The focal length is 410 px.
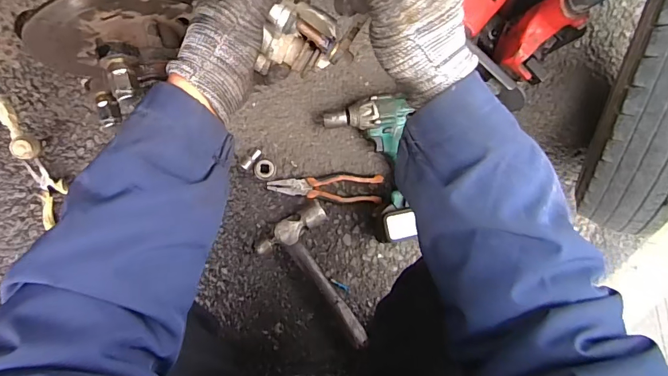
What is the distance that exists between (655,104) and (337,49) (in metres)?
0.342

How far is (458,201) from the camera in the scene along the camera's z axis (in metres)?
0.274

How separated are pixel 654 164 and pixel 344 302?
1.552 ft

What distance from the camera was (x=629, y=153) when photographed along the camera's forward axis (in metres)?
0.455

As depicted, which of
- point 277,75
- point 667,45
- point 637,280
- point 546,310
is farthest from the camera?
point 637,280

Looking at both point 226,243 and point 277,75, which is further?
point 226,243

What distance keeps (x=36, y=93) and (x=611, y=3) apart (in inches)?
41.94

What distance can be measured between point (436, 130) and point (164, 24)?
256mm

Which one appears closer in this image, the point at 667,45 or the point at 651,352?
the point at 651,352

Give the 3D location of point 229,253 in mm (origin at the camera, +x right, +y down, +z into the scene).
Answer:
(-178, 111, 696)

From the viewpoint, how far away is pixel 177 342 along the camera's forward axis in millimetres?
305

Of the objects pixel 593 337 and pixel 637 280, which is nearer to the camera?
pixel 593 337

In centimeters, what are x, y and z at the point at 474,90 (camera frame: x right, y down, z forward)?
(9.1, -6.4, 26.6)

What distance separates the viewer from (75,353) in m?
0.236

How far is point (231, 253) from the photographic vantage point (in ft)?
2.287

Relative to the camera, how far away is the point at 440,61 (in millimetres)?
257

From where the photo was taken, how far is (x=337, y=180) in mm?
711

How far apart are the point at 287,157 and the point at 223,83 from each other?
414 mm

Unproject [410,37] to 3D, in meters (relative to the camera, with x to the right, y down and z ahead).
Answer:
(0.046, -0.090, 0.244)

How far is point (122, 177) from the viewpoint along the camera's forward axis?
10.49 inches

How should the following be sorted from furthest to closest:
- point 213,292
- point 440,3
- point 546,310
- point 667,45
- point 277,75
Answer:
point 213,292 > point 667,45 > point 277,75 > point 546,310 > point 440,3

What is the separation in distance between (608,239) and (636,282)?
331 mm

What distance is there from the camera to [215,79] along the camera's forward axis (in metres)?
0.295
